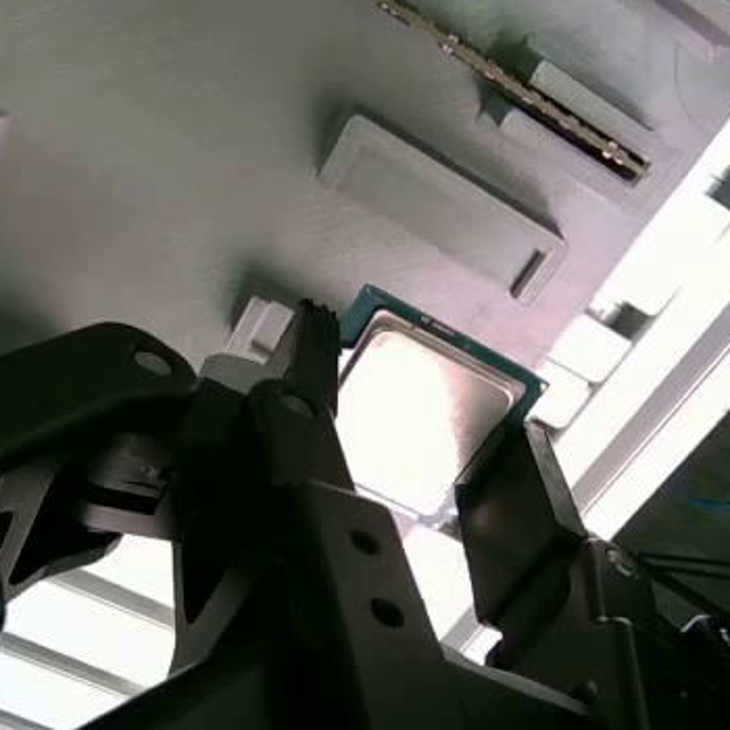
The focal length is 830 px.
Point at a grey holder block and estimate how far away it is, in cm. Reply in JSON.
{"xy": [376, 167], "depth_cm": 18.4}
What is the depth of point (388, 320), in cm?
14.5
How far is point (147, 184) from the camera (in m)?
0.196
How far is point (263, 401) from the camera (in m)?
0.118
